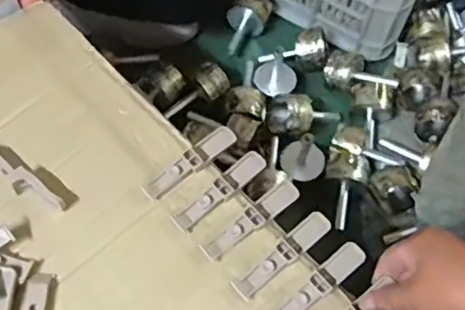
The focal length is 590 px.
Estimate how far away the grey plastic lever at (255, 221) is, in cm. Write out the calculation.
Edge pixels: (209, 259), (292, 184)
Real span ~ 9.6 cm
Span in pixels = sqrt((292 - 209)**2 + (259 - 184)**2) = 112 px
Depth = focal length * real span / span in pixels = 590 * 9.6 / 112 = 50.6 cm
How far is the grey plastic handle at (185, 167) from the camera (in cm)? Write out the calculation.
Edge pixels: (147, 195), (231, 131)
Real span ~ 9.7 cm
Span in pixels = sqrt((231 - 147)**2 + (195 - 131)**2) = 106 px
Depth = focal length * real span / span in pixels = 590 * 9.7 / 106 = 54.0 cm
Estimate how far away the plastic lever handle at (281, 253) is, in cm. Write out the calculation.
Edge pixels: (238, 294), (326, 217)
Real span ~ 9.9 cm
Span in pixels = sqrt((326 - 238)**2 + (294 - 217)**2) = 117 px
Depth = focal length * real span / span in pixels = 590 * 9.9 / 117 = 49.9 cm
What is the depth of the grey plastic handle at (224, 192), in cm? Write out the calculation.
Edge pixels: (177, 225), (261, 156)
Real span ~ 9.5 cm
Span in pixels = sqrt((261 - 177)**2 + (225 - 156)**2) = 109 px
Depth = focal length * real span / span in pixels = 590 * 9.5 / 109 = 51.4 cm
